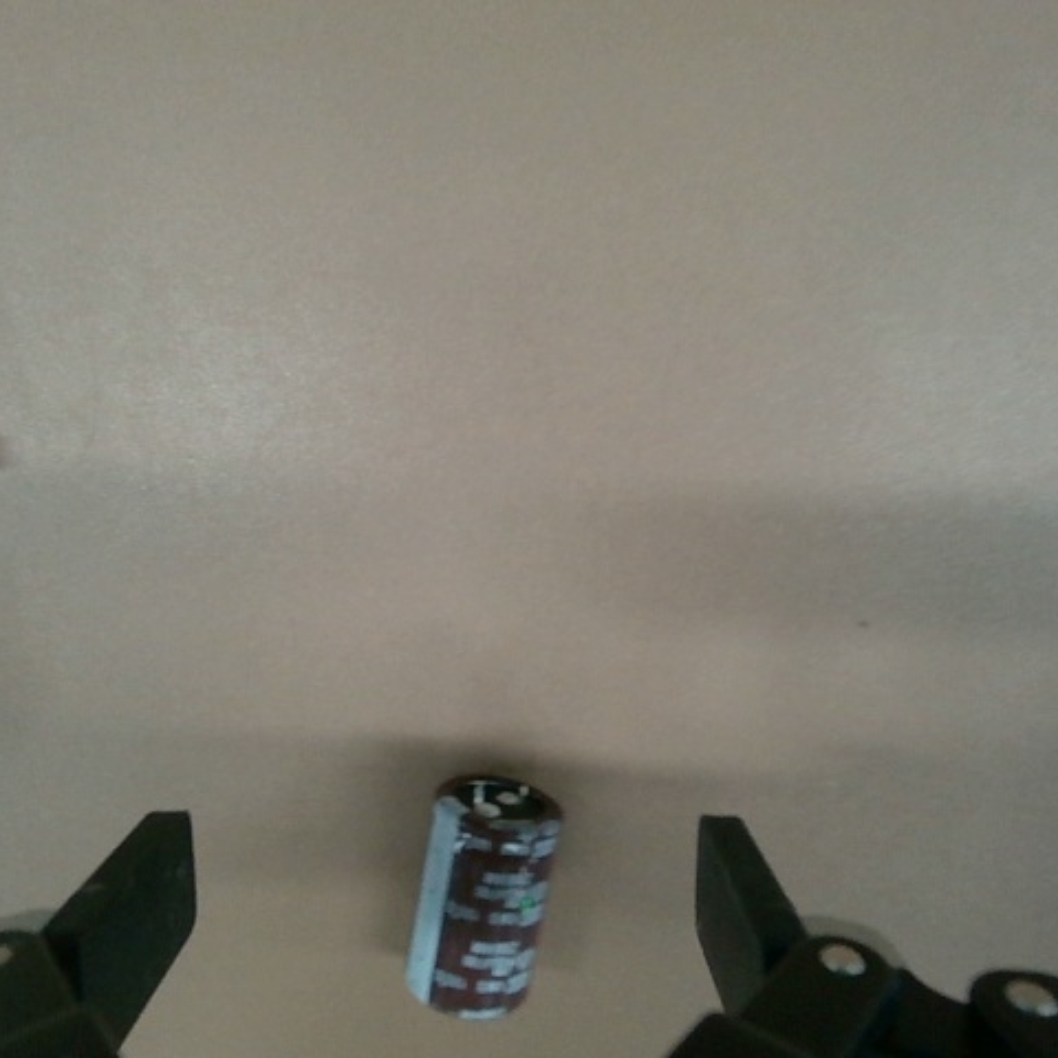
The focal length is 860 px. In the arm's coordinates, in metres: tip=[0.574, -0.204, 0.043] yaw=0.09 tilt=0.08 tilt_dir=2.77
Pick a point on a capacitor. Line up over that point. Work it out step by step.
Capacitor: pixel (492, 891)
Where the gripper would land: (460, 814)
Offset right in the image ≈ 0.007 m
Offset up in the image ≈ -0.016 m
Image right, in the arm's axes = (cos(yaw), sin(yaw)) = (cos(0.09), sin(0.09)) = (0.996, 0.090)
Image up, in the arm's axes = (-sin(yaw), cos(yaw)) = (-0.090, 0.996)
Move = offset right × image right + offset up × image up = 0.007 × (0.996, 0.090) + (-0.016) × (-0.090, 0.996) = (0.008, -0.015) m
Goal = tip + move = (0.574, -0.204) + (0.008, -0.015) = (0.582, -0.219) m
Length of the move = √(0.008² + (-0.015)²) = 0.017 m
Lined up before moving (within 0.02 m)? 0.017 < 0.02, so yes
